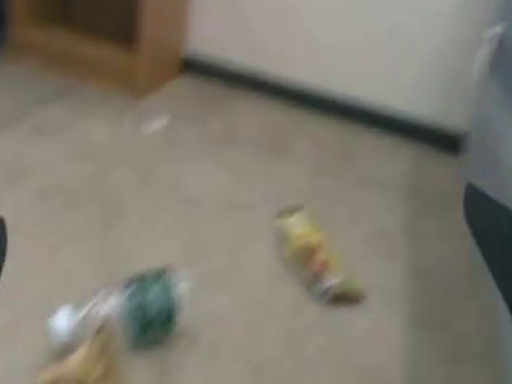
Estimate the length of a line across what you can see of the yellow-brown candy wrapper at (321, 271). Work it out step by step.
Real size ≈ 18.9 cm
Edges: (280, 212), (344, 305)
Apparent size = sqrt((344 - 280)^2 + (305 - 212)^2) = 113 px
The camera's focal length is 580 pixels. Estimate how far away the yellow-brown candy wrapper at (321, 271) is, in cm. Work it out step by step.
Distance = focal length * real size / apparent size = 580 * 18.9 / 113 = 97.0 cm
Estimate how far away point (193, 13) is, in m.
1.732
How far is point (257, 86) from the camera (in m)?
1.713
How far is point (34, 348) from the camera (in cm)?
66.6
